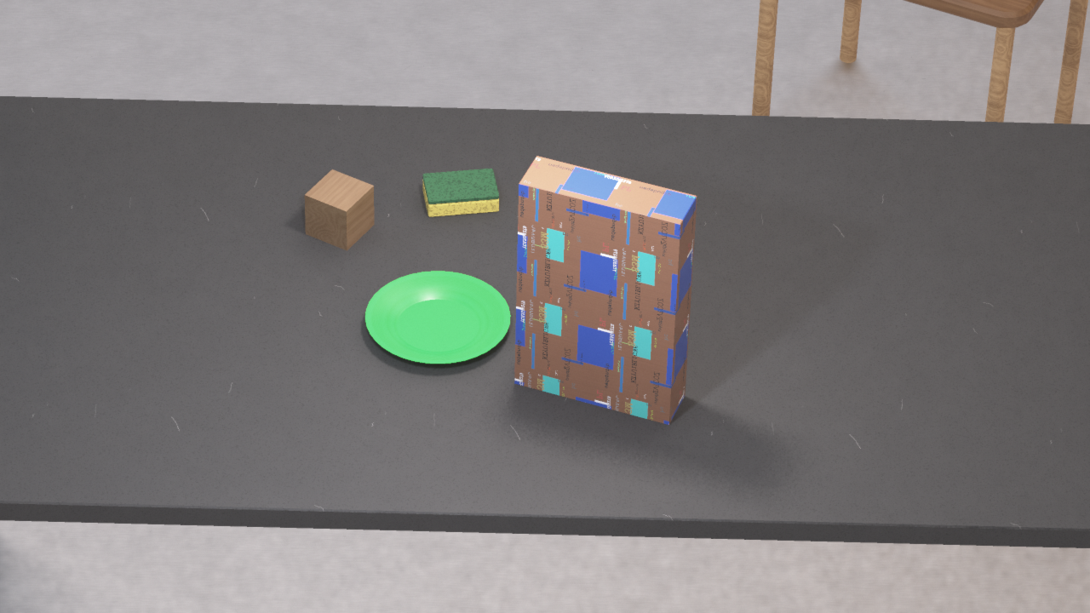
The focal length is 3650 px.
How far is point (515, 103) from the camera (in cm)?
596.9
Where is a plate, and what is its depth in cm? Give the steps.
Pixel: (438, 317)
Edge pixels: (365, 317), (509, 317)
Apparent size = 509 − 365 = 144 px
True size ≈ 17.0 cm
Depth = focal length × true size ÷ apparent size = 3650 × 17.0 ÷ 144 = 430.9 cm
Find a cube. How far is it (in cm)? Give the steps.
Pixel: (339, 209)
Edge pixels: (326, 242), (352, 177)
Apparent size = √((352 − 326)² + (242 − 177)²) = 70 px
True size ≈ 8.5 cm
Depth = focal length × true size ÷ apparent size = 3650 × 8.5 ÷ 70 = 443.2 cm
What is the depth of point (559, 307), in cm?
414.7
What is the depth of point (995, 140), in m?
4.631
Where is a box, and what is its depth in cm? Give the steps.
Pixel: (604, 289)
Edge pixels: (517, 285), (691, 295)
Apparent size = √((691 − 517)² + (295 − 285)²) = 174 px
True size ≈ 20.1 cm
Depth = focal length × true size ÷ apparent size = 3650 × 20.1 ÷ 174 = 421.6 cm
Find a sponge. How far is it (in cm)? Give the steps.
Pixel: (461, 192)
Edge pixels: (424, 195), (497, 189)
Apparent size = √((497 − 424)² + (195 − 189)²) = 73 px
True size ≈ 9.0 cm
Depth = focal length × true size ÷ apparent size = 3650 × 9.0 ÷ 73 = 450.0 cm
